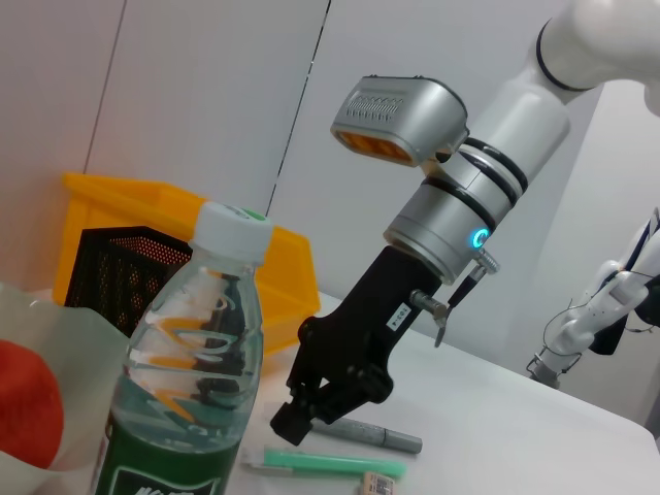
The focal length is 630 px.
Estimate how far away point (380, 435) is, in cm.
49.2
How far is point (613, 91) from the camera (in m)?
2.239
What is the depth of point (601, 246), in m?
2.290
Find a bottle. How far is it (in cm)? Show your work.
Position in the image: (189, 381)
Edge pixels: (130, 341), (258, 376)
Size in the image = √((258 − 130)² + (376 − 341)²) = 133 px
True size ≈ 5.5 cm
Distance from the camera = focal length × true size ÷ size in the image = 630 × 5.5 ÷ 133 = 26.1 cm
